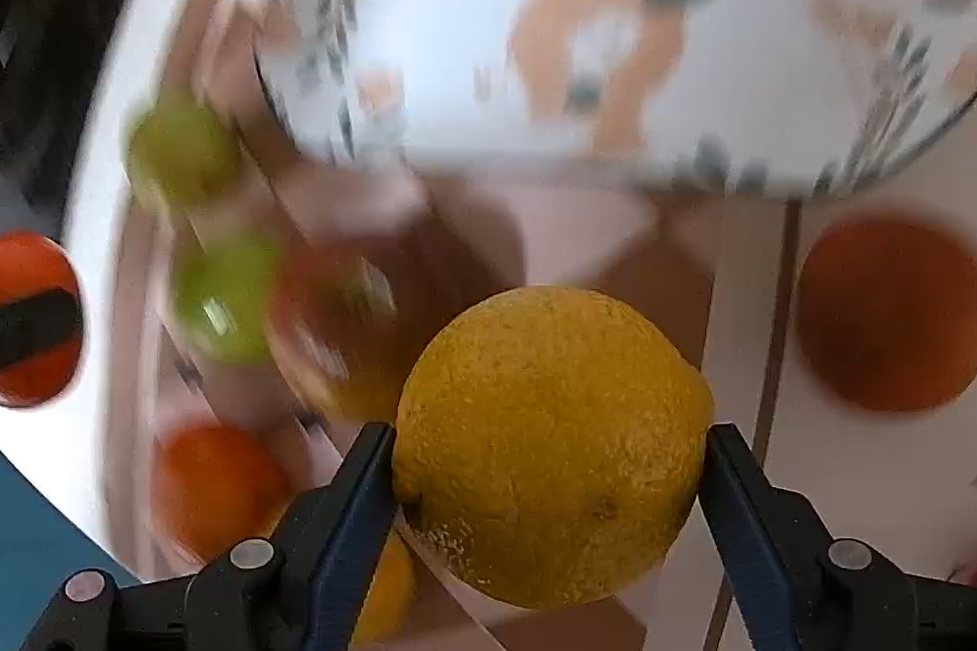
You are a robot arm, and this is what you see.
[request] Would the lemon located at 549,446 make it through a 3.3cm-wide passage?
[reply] nope
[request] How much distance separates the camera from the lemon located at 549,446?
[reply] Along the camera's viewing axis, the lemon located at 549,446 is 0.089m out.
